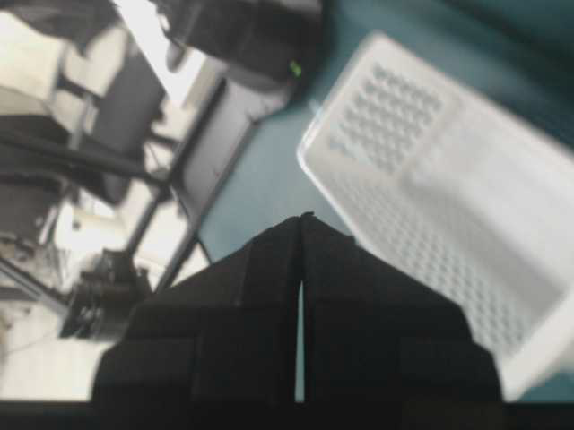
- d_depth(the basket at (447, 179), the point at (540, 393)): 100 millimetres
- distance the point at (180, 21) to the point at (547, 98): 328 millimetres
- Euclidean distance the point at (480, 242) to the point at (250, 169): 337 millimetres
